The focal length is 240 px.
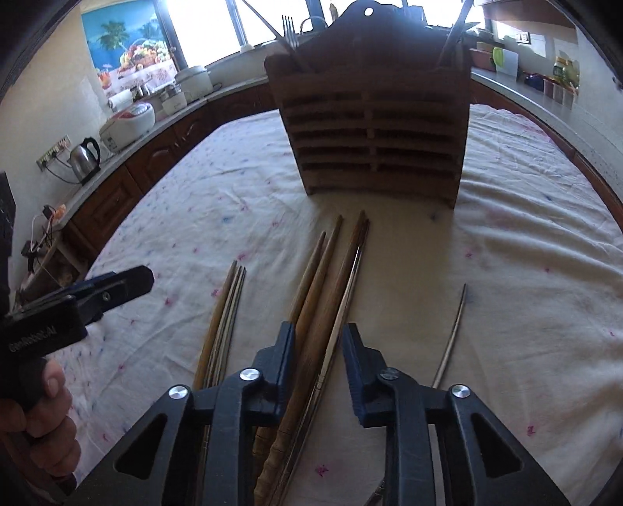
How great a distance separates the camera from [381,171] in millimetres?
179

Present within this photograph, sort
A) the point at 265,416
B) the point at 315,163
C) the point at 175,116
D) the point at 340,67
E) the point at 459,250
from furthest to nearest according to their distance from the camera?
the point at 175,116 → the point at 315,163 → the point at 459,250 → the point at 340,67 → the point at 265,416

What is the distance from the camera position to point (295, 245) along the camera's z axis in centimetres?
18.3

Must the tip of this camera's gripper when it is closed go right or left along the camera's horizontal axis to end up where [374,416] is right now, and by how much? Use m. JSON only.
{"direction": "right", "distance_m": 0.018}

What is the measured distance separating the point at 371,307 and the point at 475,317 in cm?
6.6

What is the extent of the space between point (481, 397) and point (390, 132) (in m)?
0.179

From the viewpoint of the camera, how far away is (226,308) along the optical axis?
15.7cm

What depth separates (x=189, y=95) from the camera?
3.935 feet

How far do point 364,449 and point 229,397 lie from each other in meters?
0.073

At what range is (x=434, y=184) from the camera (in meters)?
0.168

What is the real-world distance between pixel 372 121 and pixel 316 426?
0.194 m

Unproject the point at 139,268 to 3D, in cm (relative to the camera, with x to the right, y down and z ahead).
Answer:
(-10.5, 0.1, 11.4)

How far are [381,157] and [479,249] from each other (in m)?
0.102

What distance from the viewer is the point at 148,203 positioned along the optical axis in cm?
32.2

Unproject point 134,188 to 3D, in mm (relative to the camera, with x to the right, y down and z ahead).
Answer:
(-826, -355, 812)

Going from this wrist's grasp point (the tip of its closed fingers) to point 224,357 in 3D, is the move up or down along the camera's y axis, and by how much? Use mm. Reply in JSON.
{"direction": "down", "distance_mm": 20}

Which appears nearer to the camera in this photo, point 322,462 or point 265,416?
point 265,416

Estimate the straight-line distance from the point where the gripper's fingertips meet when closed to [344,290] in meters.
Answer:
0.034

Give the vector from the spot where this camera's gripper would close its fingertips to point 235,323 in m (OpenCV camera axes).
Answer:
(-0.054, 0.000, 0.020)

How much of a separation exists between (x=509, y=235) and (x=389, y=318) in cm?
12.6

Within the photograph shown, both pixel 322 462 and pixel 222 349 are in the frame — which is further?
pixel 222 349

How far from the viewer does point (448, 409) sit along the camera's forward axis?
0.061 m

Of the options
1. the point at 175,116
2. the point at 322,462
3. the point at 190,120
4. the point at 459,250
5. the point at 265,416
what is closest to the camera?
the point at 265,416

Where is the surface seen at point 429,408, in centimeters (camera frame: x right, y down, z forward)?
(3.8, 4.7, 6.4)

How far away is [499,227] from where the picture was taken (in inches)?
6.00

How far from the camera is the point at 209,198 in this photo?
264mm

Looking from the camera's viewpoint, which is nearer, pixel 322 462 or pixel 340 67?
pixel 322 462
